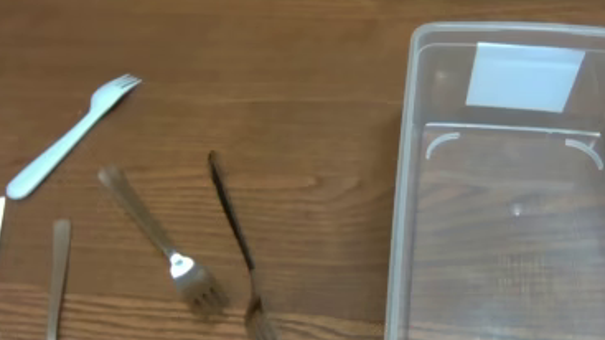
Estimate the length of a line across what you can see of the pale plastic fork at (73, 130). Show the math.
Actual size: about 15.3 cm
Edges: (9, 195), (129, 75)
Size in pixels = sqrt((129 - 9)^2 + (195 - 75)^2) = 170 px
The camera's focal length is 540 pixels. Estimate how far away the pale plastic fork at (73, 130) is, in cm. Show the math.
Depth = focal length * actual size / size in pixels = 540 * 15.3 / 170 = 48.6 cm
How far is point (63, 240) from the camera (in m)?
0.421
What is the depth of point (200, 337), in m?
0.375
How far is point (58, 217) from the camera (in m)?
0.433
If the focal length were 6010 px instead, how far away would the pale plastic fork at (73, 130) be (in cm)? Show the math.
Depth = focal length * actual size / size in pixels = 6010 * 15.3 / 170 = 540.9 cm
